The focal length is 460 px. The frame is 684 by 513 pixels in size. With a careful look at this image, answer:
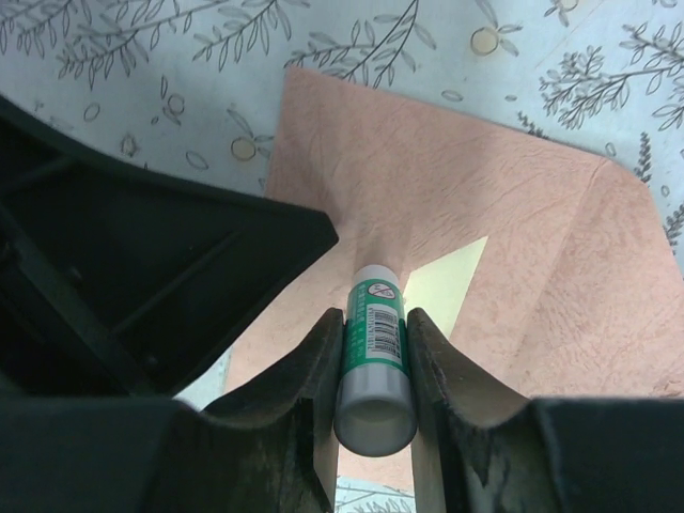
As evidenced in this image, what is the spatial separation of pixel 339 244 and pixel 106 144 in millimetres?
90

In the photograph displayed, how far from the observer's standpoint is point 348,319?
0.140m

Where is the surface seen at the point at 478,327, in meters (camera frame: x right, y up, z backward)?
(0.053, -0.028, -0.177)

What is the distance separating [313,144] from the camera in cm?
16.1

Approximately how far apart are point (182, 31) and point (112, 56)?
0.026 metres

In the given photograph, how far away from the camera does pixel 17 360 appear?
9.8 cm

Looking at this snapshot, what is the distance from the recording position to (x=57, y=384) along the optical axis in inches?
4.18

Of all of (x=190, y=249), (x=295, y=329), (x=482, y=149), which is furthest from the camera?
(x=295, y=329)

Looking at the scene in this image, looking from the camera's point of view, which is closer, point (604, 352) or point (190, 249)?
point (190, 249)

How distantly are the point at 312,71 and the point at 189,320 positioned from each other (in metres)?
0.088

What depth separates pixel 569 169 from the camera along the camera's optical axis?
15.4cm

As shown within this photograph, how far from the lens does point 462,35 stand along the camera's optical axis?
14.5 centimetres

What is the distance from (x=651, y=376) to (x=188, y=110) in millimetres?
199

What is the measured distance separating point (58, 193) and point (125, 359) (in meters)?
0.042

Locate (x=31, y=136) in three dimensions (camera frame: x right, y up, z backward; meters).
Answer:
(-0.066, 0.026, -0.103)

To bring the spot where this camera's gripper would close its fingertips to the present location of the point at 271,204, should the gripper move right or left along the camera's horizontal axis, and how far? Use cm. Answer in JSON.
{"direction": "left", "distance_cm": 3.3}

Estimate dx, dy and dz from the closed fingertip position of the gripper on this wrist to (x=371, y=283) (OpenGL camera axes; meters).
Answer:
(-0.001, 0.011, -0.005)

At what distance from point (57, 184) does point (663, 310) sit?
196 millimetres

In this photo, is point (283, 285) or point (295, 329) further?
point (295, 329)

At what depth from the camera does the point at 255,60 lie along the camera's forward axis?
15.5 centimetres

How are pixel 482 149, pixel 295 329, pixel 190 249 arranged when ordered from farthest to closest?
1. pixel 295 329
2. pixel 482 149
3. pixel 190 249

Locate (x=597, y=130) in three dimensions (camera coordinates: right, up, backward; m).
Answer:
(0.087, 0.043, -0.150)

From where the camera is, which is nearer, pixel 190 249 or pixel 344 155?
pixel 190 249

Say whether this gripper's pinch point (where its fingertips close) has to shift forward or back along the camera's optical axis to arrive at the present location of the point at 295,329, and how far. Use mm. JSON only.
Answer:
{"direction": "forward", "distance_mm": 38}

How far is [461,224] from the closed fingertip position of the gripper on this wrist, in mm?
47

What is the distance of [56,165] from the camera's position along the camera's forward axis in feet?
0.359

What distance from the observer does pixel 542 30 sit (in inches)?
5.59
